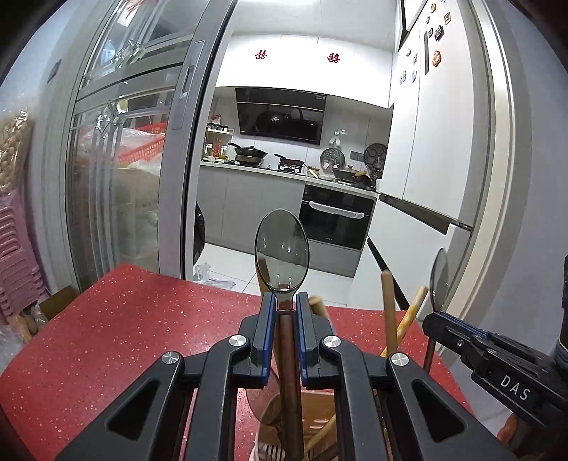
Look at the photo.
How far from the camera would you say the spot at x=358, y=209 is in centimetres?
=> 176 cm
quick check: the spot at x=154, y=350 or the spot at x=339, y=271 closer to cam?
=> the spot at x=154, y=350
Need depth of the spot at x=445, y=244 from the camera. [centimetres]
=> 45 cm
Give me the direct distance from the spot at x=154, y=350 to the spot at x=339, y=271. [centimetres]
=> 183 cm
